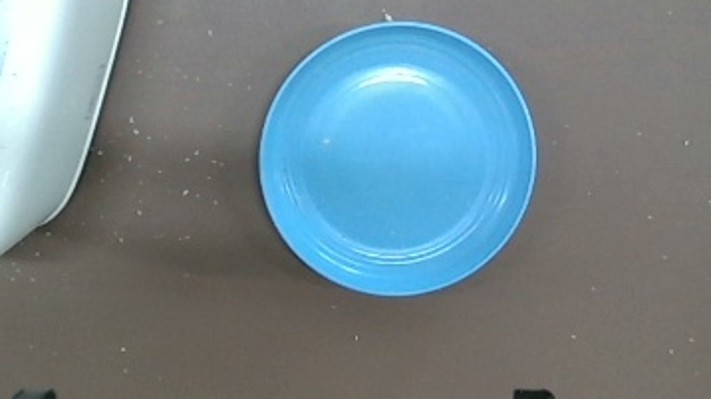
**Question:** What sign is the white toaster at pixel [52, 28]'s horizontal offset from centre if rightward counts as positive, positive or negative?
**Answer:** negative

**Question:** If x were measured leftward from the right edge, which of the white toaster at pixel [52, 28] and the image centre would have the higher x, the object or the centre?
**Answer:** the object

